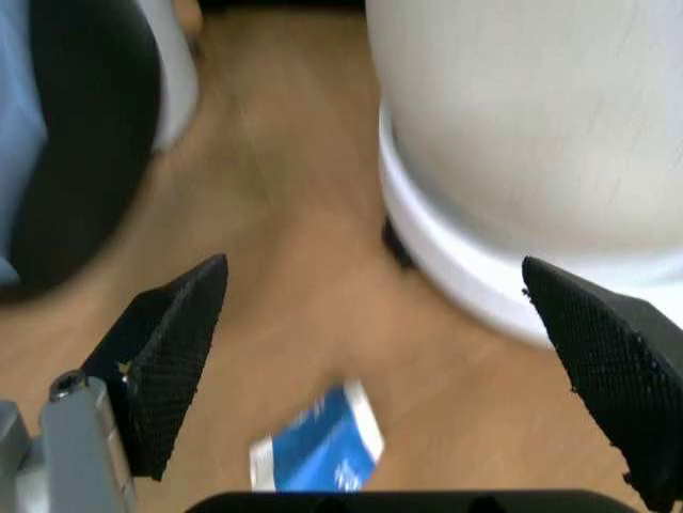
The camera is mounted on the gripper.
> Based on this photo, what's the distance between the spot at <629, 103> and the spot at <78, 294>?
A) 42 centimetres B) 62 centimetres
B
> For this image, determine the depth of the spot at <356, 326>.
A) 81 centimetres B) 40 centimetres
B
> how far apart the spot at <401, 113> and the spot at <430, 403>
A) 11 centimetres B) 21 centimetres C) 3 centimetres D) 5 centimetres
B
> Give me the depth of the spot at <401, 113>.
A) 29 centimetres B) 18 centimetres C) 46 centimetres
A
